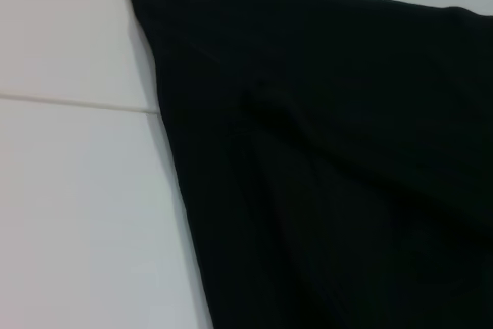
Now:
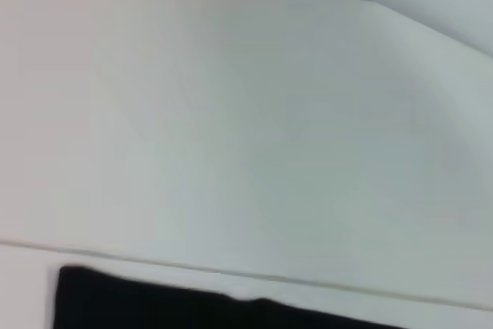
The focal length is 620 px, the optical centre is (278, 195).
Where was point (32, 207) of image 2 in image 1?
[130, 80]
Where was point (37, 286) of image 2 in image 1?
[144, 140]
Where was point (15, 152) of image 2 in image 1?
[109, 37]
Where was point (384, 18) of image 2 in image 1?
out of view
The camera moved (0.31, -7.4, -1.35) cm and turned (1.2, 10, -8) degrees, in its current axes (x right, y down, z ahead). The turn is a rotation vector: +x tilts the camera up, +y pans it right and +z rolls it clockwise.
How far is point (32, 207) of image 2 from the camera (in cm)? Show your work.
Match in image 1: (130, 80)
Lens distortion: small
Corrected for the turn = (130, 80) rotated by (-1.2, -10, 8) degrees = (29, 59)
Parallax in y = 59 - 207 = -148 px
Pixels from centre = 59 - 195 = -136 px
Depth = (focal length * move down - pixels from centre * move ahead) / parallax = (620 * (-7.4) - (-136) * (-1.35)) / (-148) = (-4588 - 183.6) / (-148) = -4771.6 / (-148) = 32.2 cm
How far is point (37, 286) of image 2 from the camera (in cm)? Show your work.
Match in image 1: (144, 140)
Lens distortion: small
Corrected for the turn = (144, 140) rotated by (-1.2, -10, 8) degrees = (35, 124)
Parallax in y = 124 - 286 = -162 px
Pixels from centre = 124 - 195 = -71 px
Depth = (focal length * move down - pixels from centre * move ahead) / parallax = (620 * (-7.4) - (-71) * (-1.35)) / (-162) = (-4588 - 95.85) / (-162) = -4683.85 / (-162) = 28.9 cm
